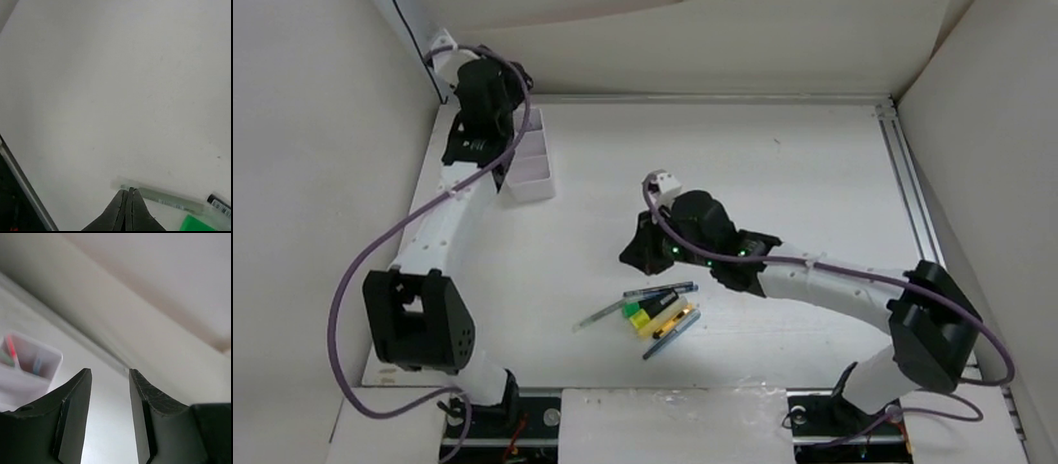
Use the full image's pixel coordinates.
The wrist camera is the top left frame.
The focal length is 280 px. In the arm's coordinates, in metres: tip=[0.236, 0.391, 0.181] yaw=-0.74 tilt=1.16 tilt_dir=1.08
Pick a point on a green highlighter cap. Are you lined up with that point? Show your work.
Green highlighter cap: pixel (197, 229)
Going straight down, the gripper lands at: (213, 206)
Offset right in the picture ≈ -0.017 m
Offset up in the picture ≈ -0.022 m
Picture right, in the arm's axes = (cos(yaw), sin(yaw)) = (cos(-0.74), sin(-0.74)) = (0.738, -0.674)
Picture up, in the arm's axes = (-sin(yaw), cos(yaw)) = (0.674, 0.738)
Move = offset right · picture right + offset up · picture up = -0.017 · (0.738, -0.674) + (-0.022) · (0.674, 0.738) = (-0.027, -0.005) m
New position = tip + move = (0.236, 0.391) + (-0.027, -0.005) = (0.209, 0.386) m
Length of the move = √((-0.027)² + (-0.005)²) = 0.027 m
Lined up (within 0.02 m)? 0.027 ≥ 0.02, so no
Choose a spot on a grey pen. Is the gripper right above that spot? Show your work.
Grey pen: pixel (171, 197)
Going straight down, the gripper lands at: (213, 206)
Offset right in the picture ≈ -0.045 m
Offset up in the picture ≈ 0.011 m
Picture right, in the arm's axes = (cos(yaw), sin(yaw)) = (cos(-0.74), sin(-0.74)) = (0.738, -0.674)
Picture up, in the arm's axes = (-sin(yaw), cos(yaw)) = (0.674, 0.738)
Move = offset right · picture right + offset up · picture up = -0.045 · (0.738, -0.674) + 0.011 · (0.674, 0.738) = (-0.026, 0.038) m
New position = tip + move = (0.236, 0.391) + (-0.026, 0.038) = (0.210, 0.429) m
Length of the move = √((-0.026)² + 0.038²) = 0.046 m
Lined up (within 0.02 m)? 0.046 ≥ 0.02, so no
